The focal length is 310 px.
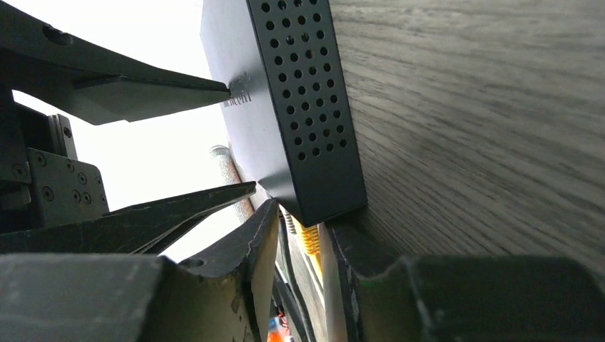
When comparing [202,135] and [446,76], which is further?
[202,135]

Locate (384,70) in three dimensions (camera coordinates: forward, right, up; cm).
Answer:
(7.9, 2.0, 2.6)

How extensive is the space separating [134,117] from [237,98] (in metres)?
0.064

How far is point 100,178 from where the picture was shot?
16.6cm

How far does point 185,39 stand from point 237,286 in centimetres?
53.5

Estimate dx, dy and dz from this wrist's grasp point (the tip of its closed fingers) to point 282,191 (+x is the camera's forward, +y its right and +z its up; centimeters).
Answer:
(-3.3, -0.5, 1.0)

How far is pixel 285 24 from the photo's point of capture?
0.299 ft

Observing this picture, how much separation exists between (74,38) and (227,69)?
0.197ft

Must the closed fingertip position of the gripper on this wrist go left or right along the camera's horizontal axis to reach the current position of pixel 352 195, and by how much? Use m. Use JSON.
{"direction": "right", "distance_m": 0.020}

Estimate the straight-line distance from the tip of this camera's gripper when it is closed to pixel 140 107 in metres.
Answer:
0.096

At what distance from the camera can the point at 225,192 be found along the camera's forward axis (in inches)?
5.93

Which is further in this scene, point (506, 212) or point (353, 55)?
point (353, 55)

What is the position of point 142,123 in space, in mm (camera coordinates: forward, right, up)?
(552, -292, 87)

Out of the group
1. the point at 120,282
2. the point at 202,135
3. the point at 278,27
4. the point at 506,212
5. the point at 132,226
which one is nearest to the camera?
the point at 120,282

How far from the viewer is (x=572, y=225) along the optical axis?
48 millimetres

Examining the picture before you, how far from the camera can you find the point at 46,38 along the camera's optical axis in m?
0.111

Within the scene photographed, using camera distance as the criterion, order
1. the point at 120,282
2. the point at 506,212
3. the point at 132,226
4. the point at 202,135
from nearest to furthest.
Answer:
the point at 120,282 → the point at 506,212 → the point at 132,226 → the point at 202,135

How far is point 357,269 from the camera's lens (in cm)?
6.7

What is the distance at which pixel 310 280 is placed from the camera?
9.61 inches

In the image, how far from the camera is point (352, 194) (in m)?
0.107

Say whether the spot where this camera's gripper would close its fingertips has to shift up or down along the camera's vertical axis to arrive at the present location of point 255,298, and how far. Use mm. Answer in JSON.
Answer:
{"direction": "down", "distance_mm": 18}

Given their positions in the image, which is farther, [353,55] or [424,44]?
[353,55]

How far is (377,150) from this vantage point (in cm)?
9.4

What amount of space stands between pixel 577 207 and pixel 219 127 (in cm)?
61.0

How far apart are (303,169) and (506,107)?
6.0cm

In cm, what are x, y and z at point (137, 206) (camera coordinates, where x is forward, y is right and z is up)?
(12.2, -6.7, -1.4)
